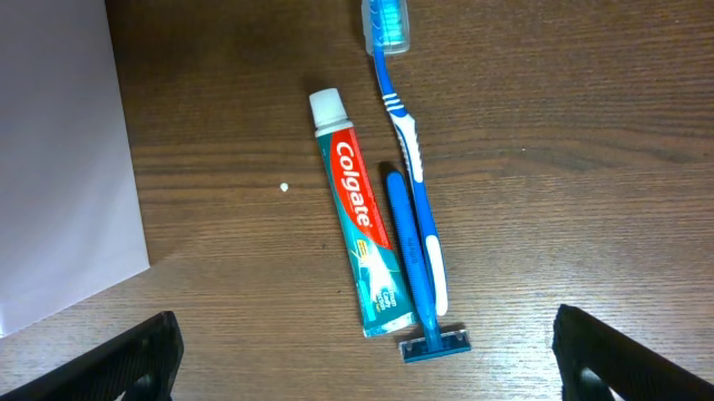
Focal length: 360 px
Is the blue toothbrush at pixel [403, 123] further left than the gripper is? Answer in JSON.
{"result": false}
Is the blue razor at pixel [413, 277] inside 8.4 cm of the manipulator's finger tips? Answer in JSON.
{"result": false}
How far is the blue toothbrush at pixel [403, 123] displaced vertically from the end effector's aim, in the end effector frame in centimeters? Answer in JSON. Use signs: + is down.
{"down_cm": -2.7}
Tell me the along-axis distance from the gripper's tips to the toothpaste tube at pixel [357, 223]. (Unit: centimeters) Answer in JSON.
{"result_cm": 10.5}
